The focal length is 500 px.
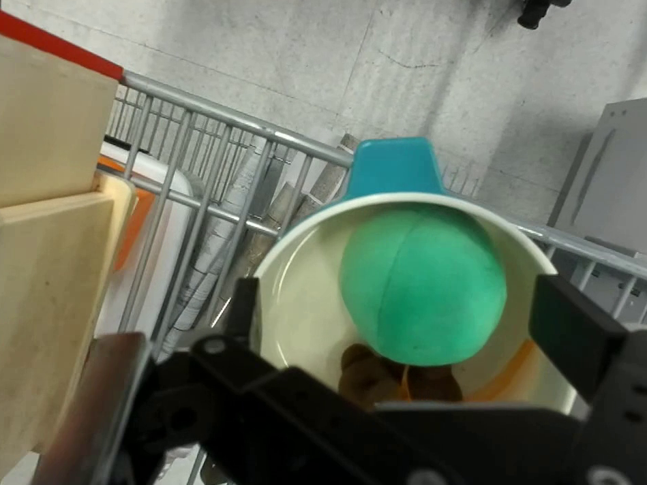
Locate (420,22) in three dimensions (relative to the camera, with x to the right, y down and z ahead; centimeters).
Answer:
(17.2, -39.0, 89.1)

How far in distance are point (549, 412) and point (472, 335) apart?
0.09 metres

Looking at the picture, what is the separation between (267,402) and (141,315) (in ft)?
2.22

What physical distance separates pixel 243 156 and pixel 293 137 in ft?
2.00

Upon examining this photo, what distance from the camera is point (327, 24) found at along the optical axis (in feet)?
2.93

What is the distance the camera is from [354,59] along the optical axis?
0.90m

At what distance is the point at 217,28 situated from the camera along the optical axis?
89.9 cm

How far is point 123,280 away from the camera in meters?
0.68

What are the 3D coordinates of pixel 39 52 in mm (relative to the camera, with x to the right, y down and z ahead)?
(-92, -61, 159)

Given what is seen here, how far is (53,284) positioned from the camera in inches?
7.73

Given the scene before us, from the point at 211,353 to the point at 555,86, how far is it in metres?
0.96

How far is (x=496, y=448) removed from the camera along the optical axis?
87 mm

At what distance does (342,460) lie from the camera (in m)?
0.08

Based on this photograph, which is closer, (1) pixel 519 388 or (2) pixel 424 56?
(1) pixel 519 388

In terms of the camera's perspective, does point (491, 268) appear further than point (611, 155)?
No

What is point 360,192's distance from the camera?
175 millimetres

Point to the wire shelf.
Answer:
(242,122)

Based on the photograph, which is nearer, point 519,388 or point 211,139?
point 519,388
